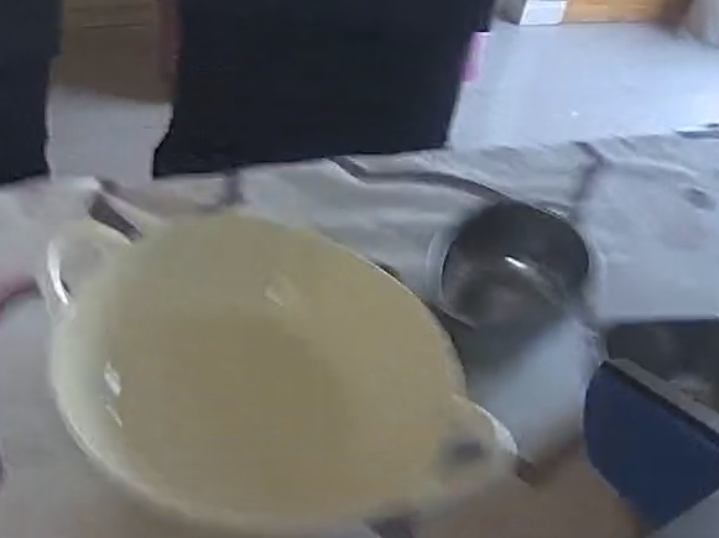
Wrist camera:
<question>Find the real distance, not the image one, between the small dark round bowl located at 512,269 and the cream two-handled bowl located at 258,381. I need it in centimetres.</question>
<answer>approx. 17.9 cm</answer>
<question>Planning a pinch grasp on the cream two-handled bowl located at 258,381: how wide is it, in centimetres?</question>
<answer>approx. 18.0 cm</answer>
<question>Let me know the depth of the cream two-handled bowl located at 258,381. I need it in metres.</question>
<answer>approx. 0.433 m</answer>
